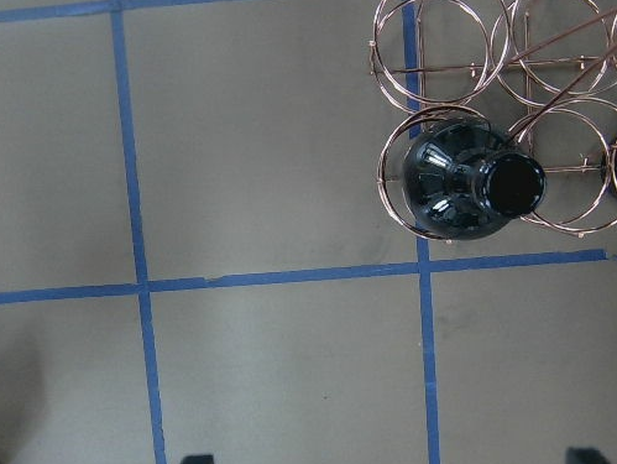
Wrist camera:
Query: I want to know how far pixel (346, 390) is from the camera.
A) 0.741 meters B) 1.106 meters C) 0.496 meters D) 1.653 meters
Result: C)
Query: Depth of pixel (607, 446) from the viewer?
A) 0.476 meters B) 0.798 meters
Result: A)
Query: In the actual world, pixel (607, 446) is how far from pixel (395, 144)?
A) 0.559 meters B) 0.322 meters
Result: B)
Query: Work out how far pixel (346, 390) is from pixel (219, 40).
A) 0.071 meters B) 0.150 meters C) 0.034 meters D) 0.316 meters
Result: D)
